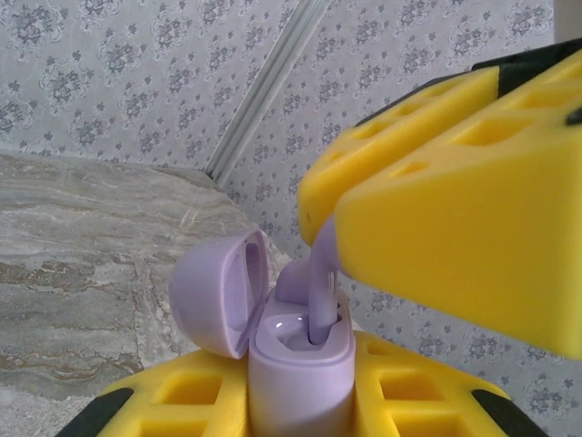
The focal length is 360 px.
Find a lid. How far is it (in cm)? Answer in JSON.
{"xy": [219, 281], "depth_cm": 6.2}
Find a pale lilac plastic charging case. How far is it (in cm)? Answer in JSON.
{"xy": [225, 309], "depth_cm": 6.2}
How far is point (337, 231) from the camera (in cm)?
6.3
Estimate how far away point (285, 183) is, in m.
0.789
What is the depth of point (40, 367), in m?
0.283
